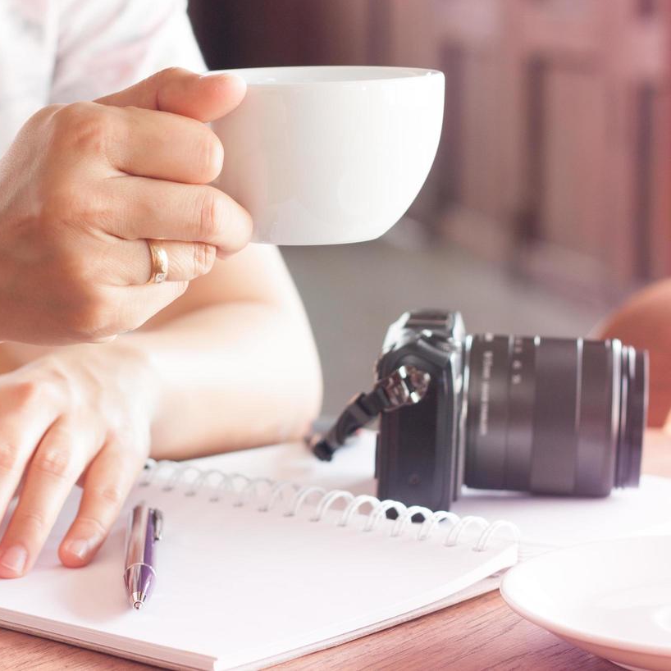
The width across the purple pen works out to 0.01 meters.
The camera lens is approximately 0.06 meters in width.
Physically, the digital camera is about 0.13 meters in length.
From where the picture was taken, the camera lens is about 0.82 meters away.
Checking the white ceramic coffee cup at pixel x=330, y=148 against the digital camera, the one with less depth is the white ceramic coffee cup.
